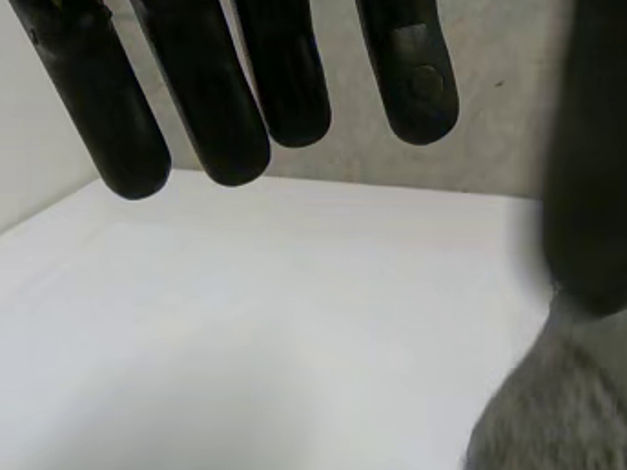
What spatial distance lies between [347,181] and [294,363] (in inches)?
13.15

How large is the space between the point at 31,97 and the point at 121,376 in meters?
0.294

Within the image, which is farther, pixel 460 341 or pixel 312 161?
pixel 312 161

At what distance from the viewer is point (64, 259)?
1.543ft

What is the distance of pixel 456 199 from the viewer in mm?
625

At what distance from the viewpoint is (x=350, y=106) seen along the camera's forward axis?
63.9 cm

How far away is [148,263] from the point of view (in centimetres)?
46.7

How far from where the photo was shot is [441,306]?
0.418 m

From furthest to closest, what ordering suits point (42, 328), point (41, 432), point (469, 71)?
point (469, 71) → point (42, 328) → point (41, 432)

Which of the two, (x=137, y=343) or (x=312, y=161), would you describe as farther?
(x=312, y=161)

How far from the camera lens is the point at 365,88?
0.630 m

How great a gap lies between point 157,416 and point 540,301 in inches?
9.56

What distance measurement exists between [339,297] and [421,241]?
0.398 ft

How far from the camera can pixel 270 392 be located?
1.064 ft

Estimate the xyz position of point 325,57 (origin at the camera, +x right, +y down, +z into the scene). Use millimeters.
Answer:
(11, -156, 629)

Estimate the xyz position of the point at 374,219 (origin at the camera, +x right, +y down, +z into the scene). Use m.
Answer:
(0.049, -0.013, 0.569)

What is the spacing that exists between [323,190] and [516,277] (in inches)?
8.73

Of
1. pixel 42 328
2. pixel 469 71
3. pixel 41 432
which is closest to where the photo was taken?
pixel 41 432

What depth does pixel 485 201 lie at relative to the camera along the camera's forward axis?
623 mm

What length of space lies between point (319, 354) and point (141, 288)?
128 mm

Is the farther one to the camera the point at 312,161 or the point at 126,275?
the point at 312,161

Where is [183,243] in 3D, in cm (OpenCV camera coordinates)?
(-8.9, 0.5, 50.1)

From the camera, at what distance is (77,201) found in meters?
0.585
